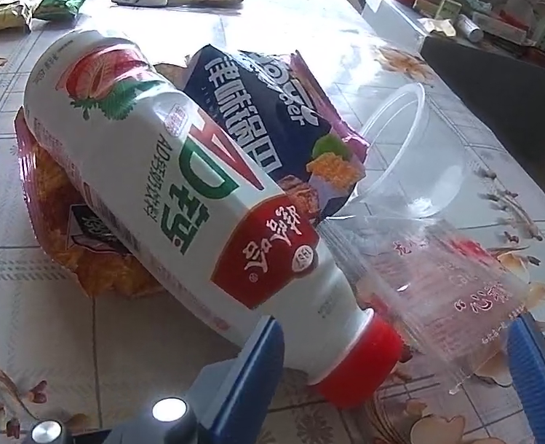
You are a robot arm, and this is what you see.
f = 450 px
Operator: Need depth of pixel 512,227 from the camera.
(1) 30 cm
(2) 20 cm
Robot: 1
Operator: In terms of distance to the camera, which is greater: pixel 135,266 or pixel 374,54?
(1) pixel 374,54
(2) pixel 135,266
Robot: 1
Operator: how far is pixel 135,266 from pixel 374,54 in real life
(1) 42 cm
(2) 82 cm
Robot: 1
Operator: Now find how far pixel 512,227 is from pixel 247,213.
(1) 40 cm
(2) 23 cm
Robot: 2
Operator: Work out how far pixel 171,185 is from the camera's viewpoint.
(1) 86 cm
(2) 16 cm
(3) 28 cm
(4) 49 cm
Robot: 2
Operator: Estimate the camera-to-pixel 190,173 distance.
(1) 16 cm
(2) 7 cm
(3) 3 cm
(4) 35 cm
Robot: 1
